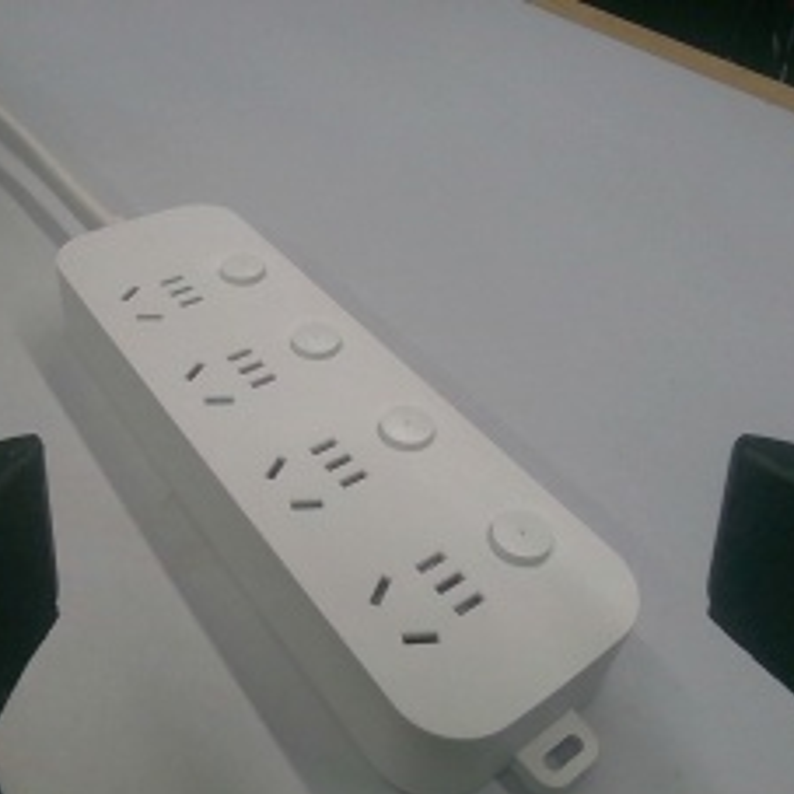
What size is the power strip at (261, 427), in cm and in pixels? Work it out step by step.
Physical span: about 21.2 cm
Edge pixels: (75, 241), (594, 760)
Span in the image = sqrt((594 - 75)^2 + (760 - 241)^2) = 734 px
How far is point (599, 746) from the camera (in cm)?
17.8
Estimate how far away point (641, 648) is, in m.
0.197
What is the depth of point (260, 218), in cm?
33.3
